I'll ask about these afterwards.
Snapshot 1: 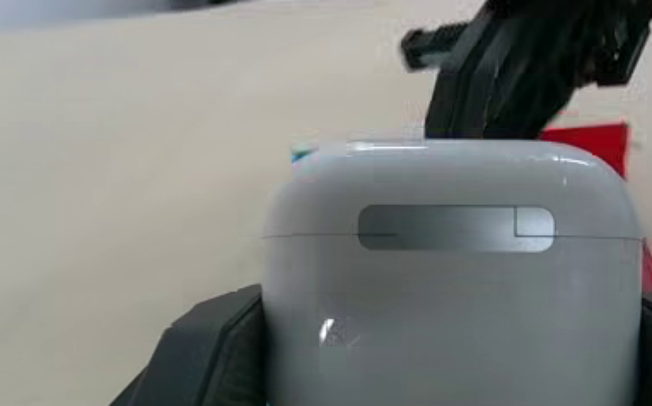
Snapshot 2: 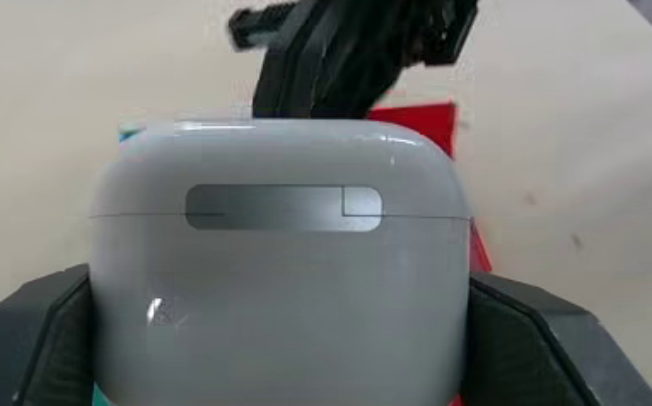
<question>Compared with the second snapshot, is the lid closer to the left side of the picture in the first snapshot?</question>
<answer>No.</answer>
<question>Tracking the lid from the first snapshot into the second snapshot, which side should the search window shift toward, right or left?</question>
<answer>Left.</answer>
